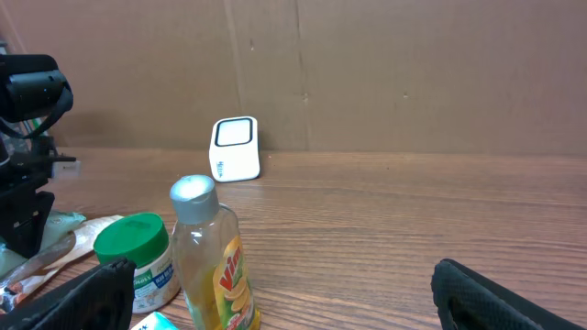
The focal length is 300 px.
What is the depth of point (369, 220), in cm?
41.2
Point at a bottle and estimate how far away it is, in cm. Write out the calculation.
Location: (211, 267)
Opposite edges: (173, 264), (242, 248)
Span in the image = √((242 − 173)² + (264 − 248)²) = 71 px
True span ≈ 5.2 cm
Distance from the camera = focal length × true span / span in the image = 300 × 5.2 / 71 = 22.0 cm
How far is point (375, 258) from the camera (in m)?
0.348
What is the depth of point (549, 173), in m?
0.472
